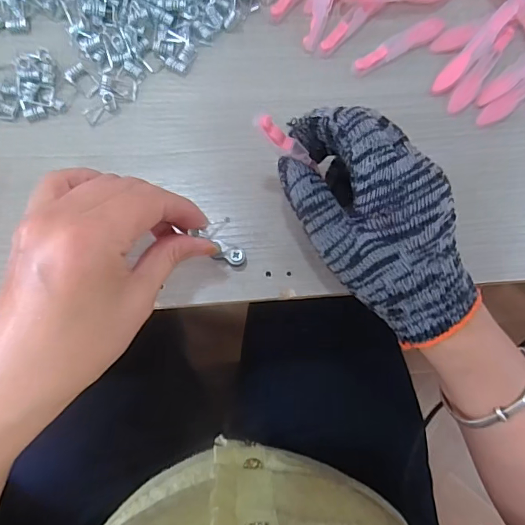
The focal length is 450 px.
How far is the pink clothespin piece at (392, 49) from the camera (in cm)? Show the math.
Endpoints: (352, 67), (445, 23)
Real span ≈ 7.2 cm
Span in the image = √((445 - 352)² + (67 - 23)²) = 103 px
Distance from the camera = focal length · real span / span in the image = 450 · 7.2 / 103 = 31.5 cm
